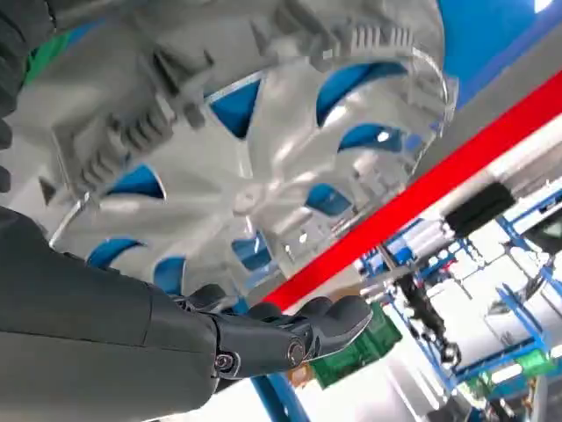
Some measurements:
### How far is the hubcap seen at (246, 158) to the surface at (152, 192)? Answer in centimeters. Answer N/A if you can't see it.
7.6 centimetres

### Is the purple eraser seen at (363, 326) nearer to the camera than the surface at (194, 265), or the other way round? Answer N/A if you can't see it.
N/A

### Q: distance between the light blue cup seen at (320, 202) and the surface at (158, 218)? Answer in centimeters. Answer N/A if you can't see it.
N/A

